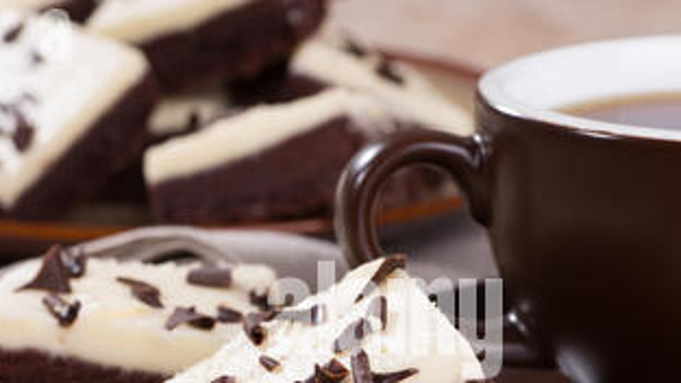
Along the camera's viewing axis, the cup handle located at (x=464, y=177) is 389 millimeters out.
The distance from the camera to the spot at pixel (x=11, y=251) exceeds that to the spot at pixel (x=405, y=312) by 139 millimeters.
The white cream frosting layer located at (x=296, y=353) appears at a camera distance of 360 millimeters.
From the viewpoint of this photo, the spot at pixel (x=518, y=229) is 381 millimeters away.
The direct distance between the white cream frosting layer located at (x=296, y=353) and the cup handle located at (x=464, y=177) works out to 52 millimeters.
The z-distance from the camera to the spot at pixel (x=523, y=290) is 389 millimeters.
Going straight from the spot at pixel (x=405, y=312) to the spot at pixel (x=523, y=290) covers 39 millimeters.
